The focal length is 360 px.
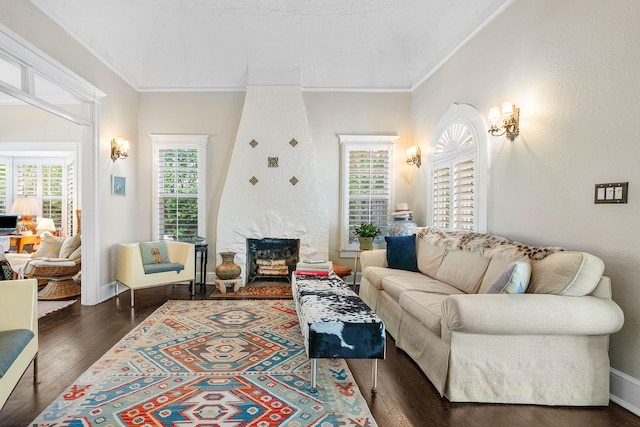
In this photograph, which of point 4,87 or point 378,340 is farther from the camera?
point 4,87

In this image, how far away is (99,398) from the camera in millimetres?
2346

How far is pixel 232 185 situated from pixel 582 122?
4.56 m

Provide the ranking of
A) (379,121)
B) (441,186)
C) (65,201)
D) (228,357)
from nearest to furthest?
1. (228,357)
2. (441,186)
3. (379,121)
4. (65,201)

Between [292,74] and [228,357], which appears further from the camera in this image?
[292,74]

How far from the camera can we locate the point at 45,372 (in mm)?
2725

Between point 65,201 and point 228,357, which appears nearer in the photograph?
point 228,357

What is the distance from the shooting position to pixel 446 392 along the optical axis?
2.38 meters

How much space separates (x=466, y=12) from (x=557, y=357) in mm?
3780

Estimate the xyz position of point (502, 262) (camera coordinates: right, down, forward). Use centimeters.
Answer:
(153, 41, 297)

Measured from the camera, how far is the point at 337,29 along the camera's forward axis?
18.1ft

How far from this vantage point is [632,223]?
2328mm

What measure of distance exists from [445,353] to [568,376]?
805mm

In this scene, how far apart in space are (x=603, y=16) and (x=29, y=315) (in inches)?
176

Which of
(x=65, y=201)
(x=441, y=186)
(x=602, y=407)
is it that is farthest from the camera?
(x=65, y=201)

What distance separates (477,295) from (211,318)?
9.57ft

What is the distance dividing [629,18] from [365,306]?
2691 millimetres

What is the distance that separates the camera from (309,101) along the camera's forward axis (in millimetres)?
6051

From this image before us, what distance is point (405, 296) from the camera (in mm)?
3143

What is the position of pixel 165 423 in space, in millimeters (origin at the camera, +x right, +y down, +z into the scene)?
(-903, 1227, 2076)

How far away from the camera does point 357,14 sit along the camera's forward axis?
17.1ft

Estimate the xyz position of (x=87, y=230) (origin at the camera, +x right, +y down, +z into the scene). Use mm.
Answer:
(-3035, 222, 4637)

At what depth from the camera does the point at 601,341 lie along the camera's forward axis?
2328 millimetres
